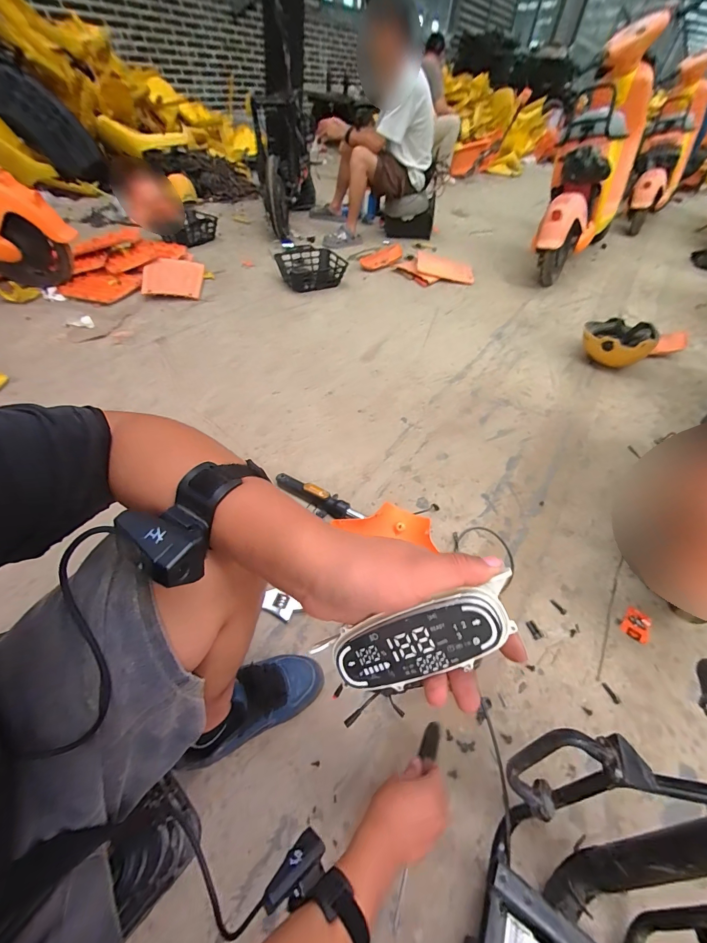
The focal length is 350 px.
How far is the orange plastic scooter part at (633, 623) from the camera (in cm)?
78.7
